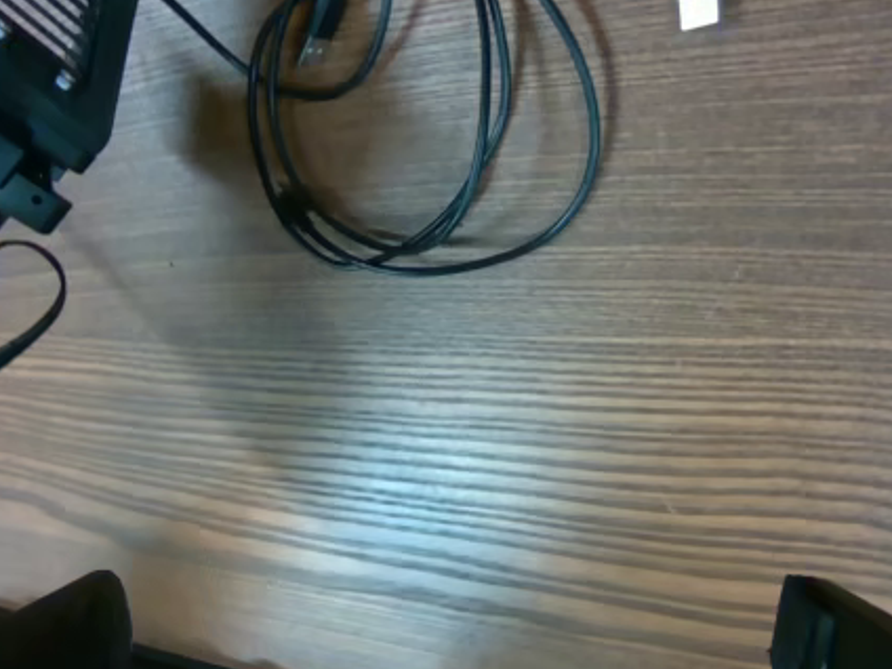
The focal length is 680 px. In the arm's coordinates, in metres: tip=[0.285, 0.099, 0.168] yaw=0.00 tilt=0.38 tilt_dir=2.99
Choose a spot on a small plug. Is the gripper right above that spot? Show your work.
Small plug: at (322, 41)
Spot straight below the gripper: (644, 288)
Offset right in the picture ≈ -0.131 m
Offset up in the picture ≈ 0.086 m
Picture right, in the arm's axes = (cos(yaw), sin(yaw)) = (cos(0.00), sin(0.00)) = (1.000, 0.000)
Picture up, in the arm's axes = (-sin(yaw), cos(yaw)) = (0.000, 1.000)
Move = offset right × picture right + offset up × picture up = -0.131 × (1.000, 0.000) + 0.086 × (0.000, 1.000) = (-0.131, 0.086) m
Goal = tip + move = (0.285, 0.099) + (-0.131, 0.086) = (0.154, 0.185) m
Distance to move = √((-0.131)² + 0.086²) = 0.157 m
Lined up (within 0.02 m)? 0.157 ≥ 0.02, so no
